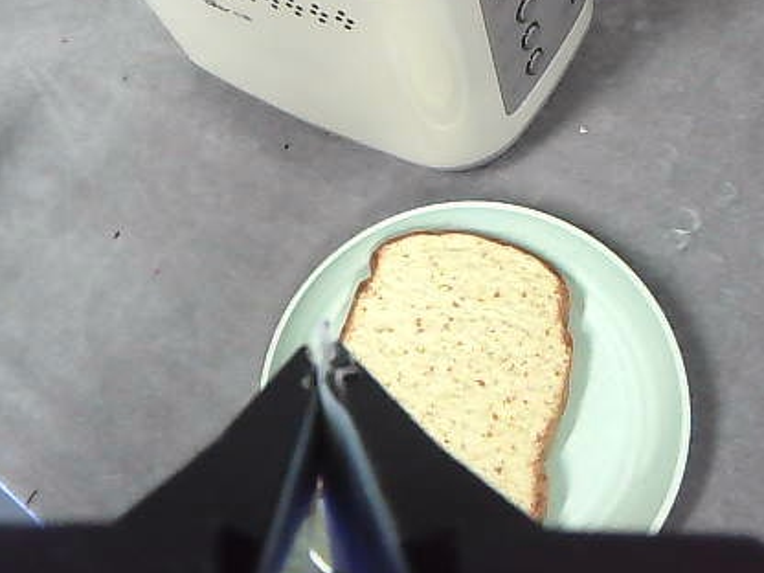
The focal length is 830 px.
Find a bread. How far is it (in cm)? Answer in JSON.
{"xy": [458, 324], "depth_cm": 40.6}
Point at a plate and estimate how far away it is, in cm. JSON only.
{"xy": [621, 443], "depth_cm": 37.7}
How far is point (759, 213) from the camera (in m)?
0.407
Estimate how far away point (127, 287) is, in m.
0.505
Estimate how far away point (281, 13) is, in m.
0.382
